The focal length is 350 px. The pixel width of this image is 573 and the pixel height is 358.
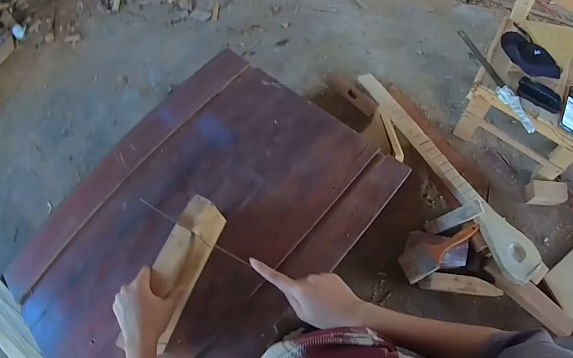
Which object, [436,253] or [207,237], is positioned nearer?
[207,237]

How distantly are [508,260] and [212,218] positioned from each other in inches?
23.35

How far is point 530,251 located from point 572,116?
32.1 centimetres

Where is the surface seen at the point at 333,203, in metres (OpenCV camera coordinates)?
(0.082, 0.044, 0.620)

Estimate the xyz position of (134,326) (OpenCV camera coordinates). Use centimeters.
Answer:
(-21.0, 20.1, 41.6)

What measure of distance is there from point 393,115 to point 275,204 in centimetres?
41.5

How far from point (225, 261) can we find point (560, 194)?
0.81m

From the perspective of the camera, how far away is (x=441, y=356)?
375 millimetres

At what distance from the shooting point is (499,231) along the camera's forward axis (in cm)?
65.8

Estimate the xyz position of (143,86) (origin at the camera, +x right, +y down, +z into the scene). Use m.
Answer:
(-0.461, -0.278, 1.027)

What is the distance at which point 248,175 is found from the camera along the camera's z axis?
0.66 meters

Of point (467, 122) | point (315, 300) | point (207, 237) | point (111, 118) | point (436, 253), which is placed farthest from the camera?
point (111, 118)

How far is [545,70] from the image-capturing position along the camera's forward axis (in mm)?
561

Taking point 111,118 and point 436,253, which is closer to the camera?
point 436,253

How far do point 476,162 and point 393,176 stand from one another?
1.103 feet

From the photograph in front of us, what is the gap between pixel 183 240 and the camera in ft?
1.68

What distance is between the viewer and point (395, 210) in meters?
0.81

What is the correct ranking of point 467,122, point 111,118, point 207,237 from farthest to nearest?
1. point 111,118
2. point 467,122
3. point 207,237

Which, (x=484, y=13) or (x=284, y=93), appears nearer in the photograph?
(x=284, y=93)

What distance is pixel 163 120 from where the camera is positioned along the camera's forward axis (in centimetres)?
73.4

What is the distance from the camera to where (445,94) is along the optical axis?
0.92m

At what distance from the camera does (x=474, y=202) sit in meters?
0.68

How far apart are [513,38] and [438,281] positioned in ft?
1.86
